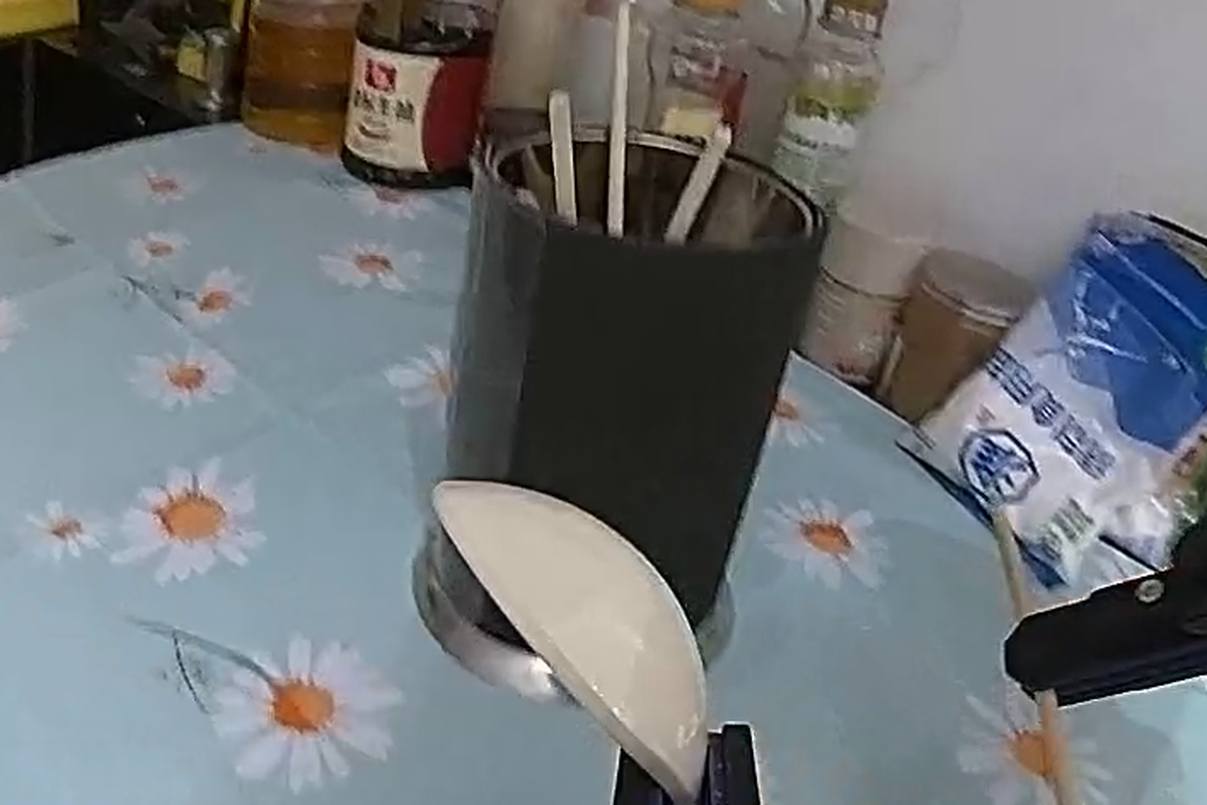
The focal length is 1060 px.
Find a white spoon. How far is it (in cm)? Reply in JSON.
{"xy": [493, 522], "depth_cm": 13.9}
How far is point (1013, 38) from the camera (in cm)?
49.9
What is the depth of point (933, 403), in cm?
53.4
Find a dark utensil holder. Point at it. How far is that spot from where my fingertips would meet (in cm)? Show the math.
Where the fingertips would meet: at (691, 773), depth ≈ 13.1 cm
Dark utensil holder: at (616, 369), depth ≈ 28.8 cm
Forward = object depth - fingertip depth = 28.8 - 13.1 = 15.7 cm
Right of the fingertips ≈ -2.1 cm
Down from the fingertips ≈ -7.0 cm
Total distance = √(forward² + right² + down²) = √(15.7² + (-2.1)² + (-7.0)²) = 17.3 cm
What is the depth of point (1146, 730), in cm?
40.0
